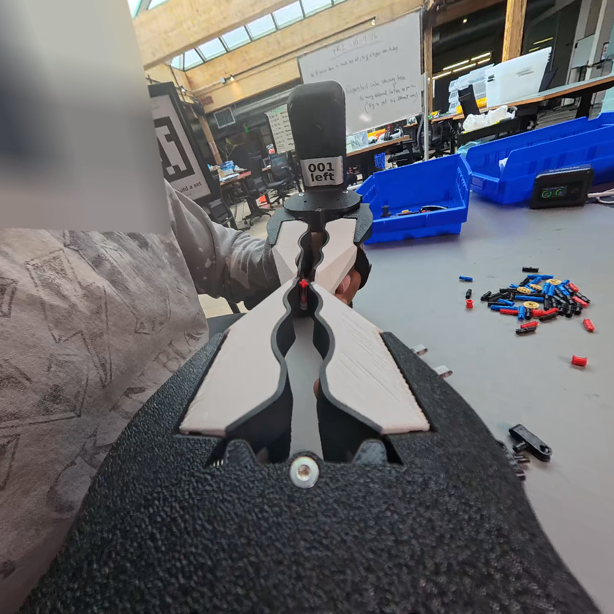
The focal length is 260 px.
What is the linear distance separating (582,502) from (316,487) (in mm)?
192

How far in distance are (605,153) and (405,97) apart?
2066mm

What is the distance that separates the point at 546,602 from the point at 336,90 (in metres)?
0.254

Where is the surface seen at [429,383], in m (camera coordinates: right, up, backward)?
(0.036, -0.022, -0.076)

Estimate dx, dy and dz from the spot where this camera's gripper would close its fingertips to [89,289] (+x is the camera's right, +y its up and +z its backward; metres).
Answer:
(-0.171, -0.001, -0.050)

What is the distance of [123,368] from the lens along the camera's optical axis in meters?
0.221

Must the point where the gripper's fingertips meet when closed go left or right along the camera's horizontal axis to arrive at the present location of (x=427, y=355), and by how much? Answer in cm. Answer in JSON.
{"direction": "right", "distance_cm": 12.2}

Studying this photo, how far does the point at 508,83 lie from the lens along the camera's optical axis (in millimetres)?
3225

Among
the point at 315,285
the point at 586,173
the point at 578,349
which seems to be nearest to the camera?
the point at 315,285

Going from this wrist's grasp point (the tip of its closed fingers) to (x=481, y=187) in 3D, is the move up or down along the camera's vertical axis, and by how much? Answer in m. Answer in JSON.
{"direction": "up", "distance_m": 0.266}

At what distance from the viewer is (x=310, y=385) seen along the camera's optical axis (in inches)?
10.50

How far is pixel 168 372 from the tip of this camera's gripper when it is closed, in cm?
19.7

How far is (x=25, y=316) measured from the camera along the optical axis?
0.163 meters

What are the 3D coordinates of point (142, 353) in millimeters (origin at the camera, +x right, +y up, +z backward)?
(-155, -44, -242)

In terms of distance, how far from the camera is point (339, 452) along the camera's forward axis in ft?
0.649

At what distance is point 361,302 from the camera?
373mm

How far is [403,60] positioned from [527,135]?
190.6 centimetres

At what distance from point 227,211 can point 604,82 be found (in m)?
3.939

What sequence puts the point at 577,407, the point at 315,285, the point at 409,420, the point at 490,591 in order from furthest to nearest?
the point at 577,407 > the point at 315,285 > the point at 409,420 > the point at 490,591

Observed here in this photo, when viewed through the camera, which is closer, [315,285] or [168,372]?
[315,285]

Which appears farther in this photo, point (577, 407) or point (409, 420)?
point (577, 407)

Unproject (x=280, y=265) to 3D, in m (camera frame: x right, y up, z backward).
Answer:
(-0.019, 0.030, -0.187)

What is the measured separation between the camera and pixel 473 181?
633mm

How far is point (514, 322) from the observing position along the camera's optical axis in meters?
0.266

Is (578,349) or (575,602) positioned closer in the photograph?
(575,602)

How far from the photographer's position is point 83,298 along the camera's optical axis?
0.644 feet

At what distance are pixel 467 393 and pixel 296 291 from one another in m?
0.183
